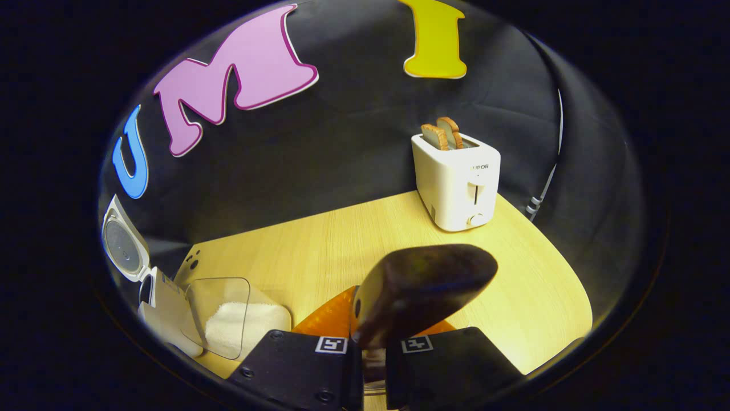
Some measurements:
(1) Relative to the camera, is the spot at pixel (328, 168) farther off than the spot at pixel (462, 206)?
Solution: Yes.
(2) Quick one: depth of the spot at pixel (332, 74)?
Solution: ~23 centimetres.
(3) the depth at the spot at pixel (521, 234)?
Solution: ~27 centimetres.
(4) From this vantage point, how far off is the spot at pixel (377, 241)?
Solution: ~37 centimetres.
